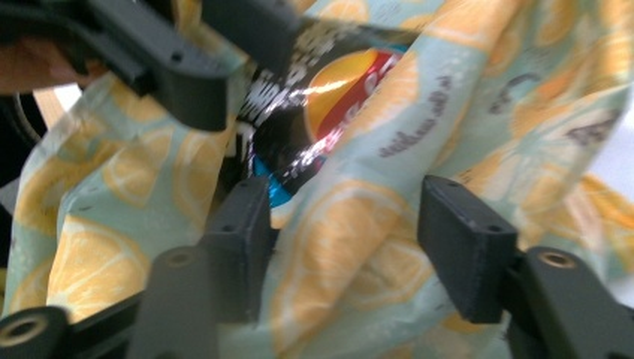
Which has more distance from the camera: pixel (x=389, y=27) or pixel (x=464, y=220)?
pixel (x=389, y=27)
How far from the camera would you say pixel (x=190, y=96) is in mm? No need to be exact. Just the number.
72
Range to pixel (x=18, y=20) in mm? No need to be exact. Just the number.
83
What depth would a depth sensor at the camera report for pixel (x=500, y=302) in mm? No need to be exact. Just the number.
69
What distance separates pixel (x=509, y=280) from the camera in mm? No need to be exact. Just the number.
65
